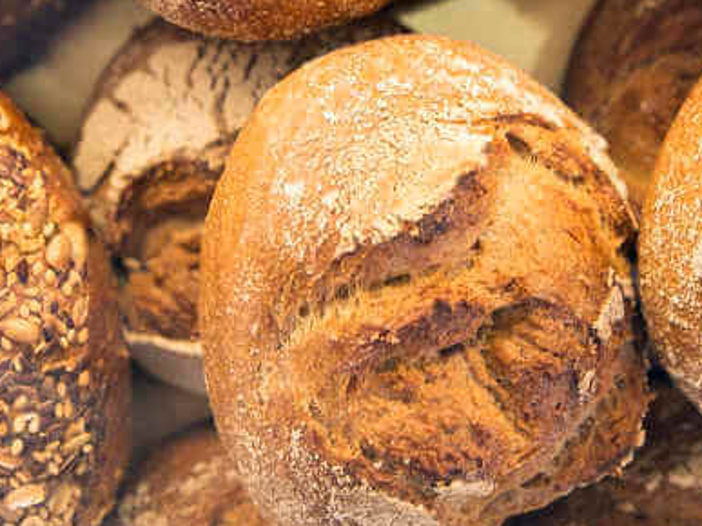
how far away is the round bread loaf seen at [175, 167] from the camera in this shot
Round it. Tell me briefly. The round bread loaf seen at [175, 167] has a depth from the camera of 61 centimetres.
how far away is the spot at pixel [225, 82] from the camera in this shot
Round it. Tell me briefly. The spot at pixel [225, 82] has a depth from the camera of 61 centimetres.
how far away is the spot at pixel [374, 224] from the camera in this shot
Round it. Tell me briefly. The spot at pixel [374, 224] has a depth from the camera of 50 centimetres.
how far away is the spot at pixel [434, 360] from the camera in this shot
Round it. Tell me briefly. The spot at pixel [434, 360] has a depth from the camera of 51 centimetres.
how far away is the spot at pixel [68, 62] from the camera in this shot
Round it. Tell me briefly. The spot at pixel [68, 62] has a depth from the camera of 68 centimetres.
